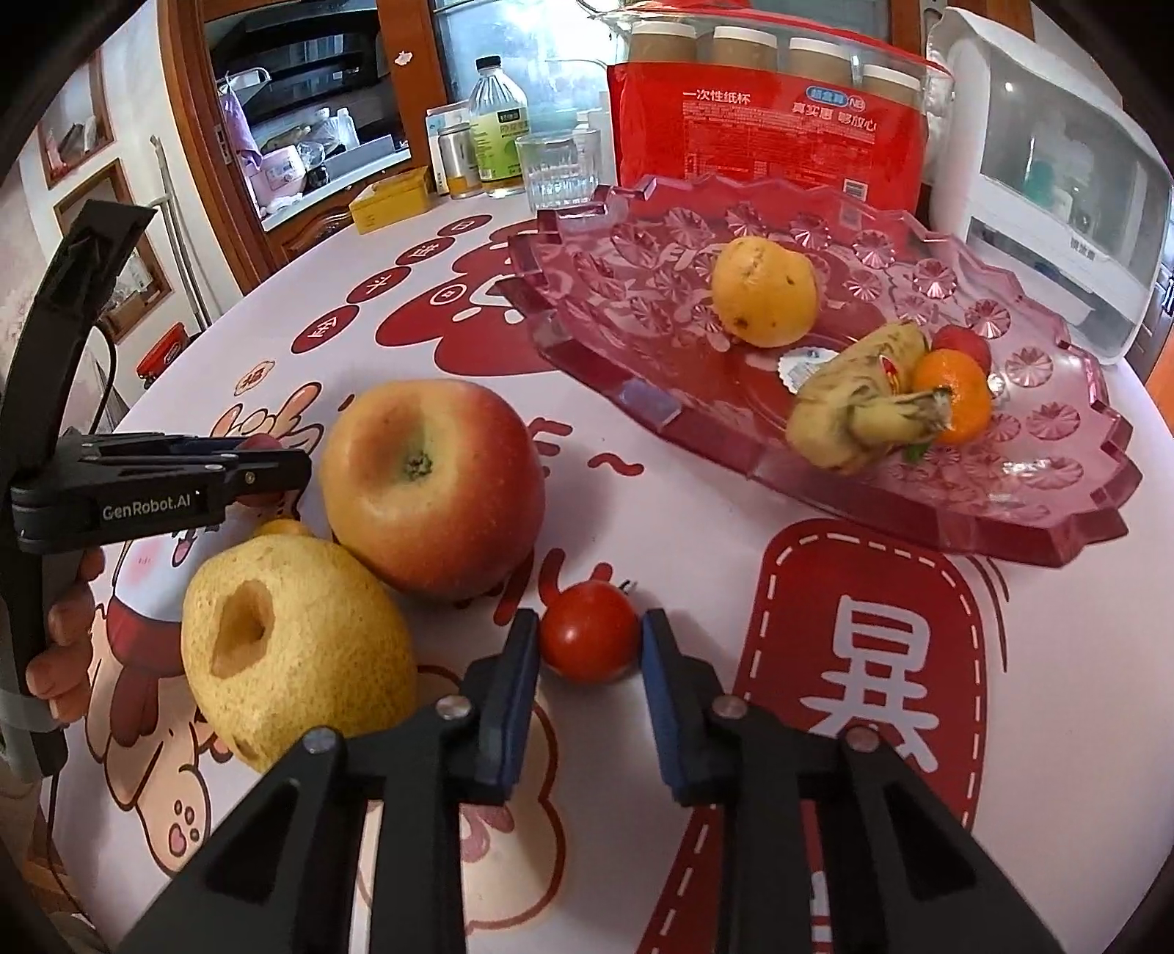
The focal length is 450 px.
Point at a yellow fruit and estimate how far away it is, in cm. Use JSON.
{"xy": [764, 290], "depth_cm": 16.7}
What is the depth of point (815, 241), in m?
0.217
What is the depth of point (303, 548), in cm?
9.5
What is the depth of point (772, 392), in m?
0.187
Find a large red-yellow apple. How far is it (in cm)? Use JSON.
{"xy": [434, 485], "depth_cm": 10.9}
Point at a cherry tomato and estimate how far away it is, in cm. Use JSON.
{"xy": [589, 641], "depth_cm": 10.9}
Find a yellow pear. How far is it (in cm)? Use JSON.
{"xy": [294, 646], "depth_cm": 7.7}
